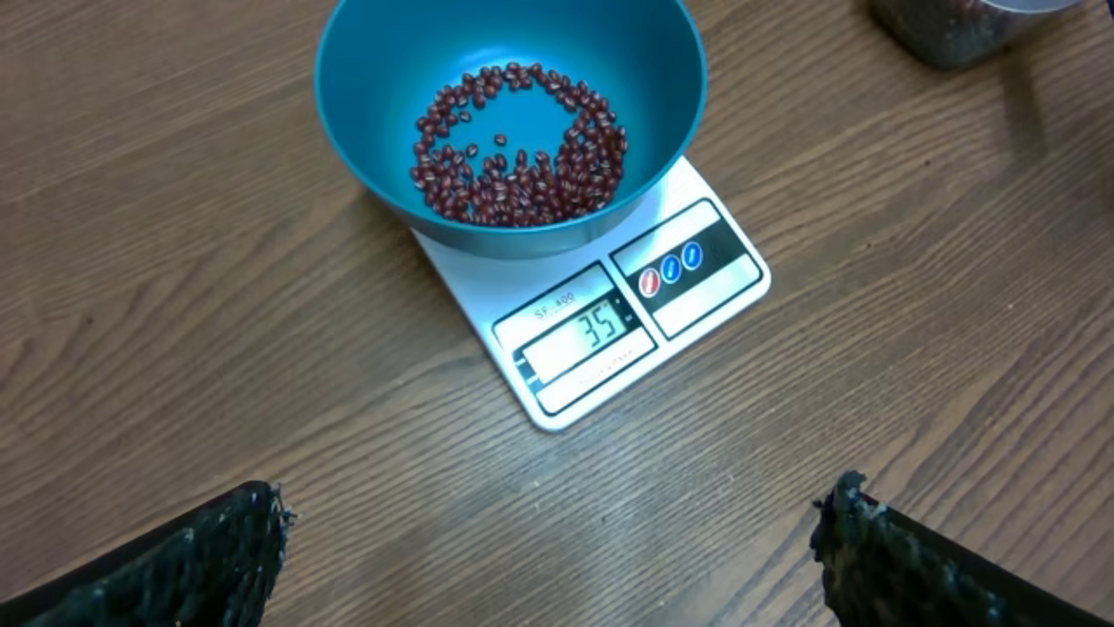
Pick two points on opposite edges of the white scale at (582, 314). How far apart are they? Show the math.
Physical size: about 15.1 cm
Edges: (481, 337), (710, 189)
Size in the image = sqrt((710 - 481)^2 + (337 - 189)^2) = 273 px
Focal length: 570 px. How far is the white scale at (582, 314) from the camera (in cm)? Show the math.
Distance = focal length * physical size / size in the image = 570 * 15.1 / 273 = 31.5 cm
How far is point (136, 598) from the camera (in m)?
0.065
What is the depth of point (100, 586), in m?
0.061
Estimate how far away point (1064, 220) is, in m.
0.342
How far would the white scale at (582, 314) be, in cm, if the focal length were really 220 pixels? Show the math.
Distance = focal length * physical size / size in the image = 220 * 15.1 / 273 = 12.2 cm
